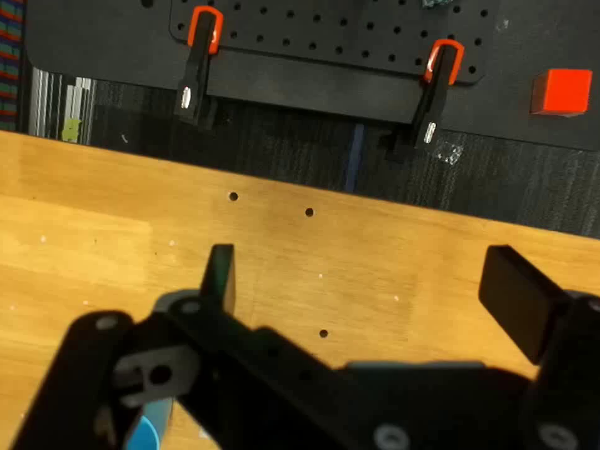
Query: Checking: how far is the red cube located at (563, 91) from my camera right now? A rough figure will do.
Result: Approximately 44cm
Query: What's the z-distance of the point at (114, 24) from the camera? A rough figure will do.
Result: Approximately 47cm
Query: Camera distance of the point at (398, 185)? A rough figure will do.
Result: Approximately 124cm
Query: the camera and the point at (572, 384) more than 4cm apart? Write 1 for yes and 0 for no.
Result: 1
Query: Which of these two is further from the camera: the point at (92, 377), the point at (295, 266)?
Result: The point at (295, 266)
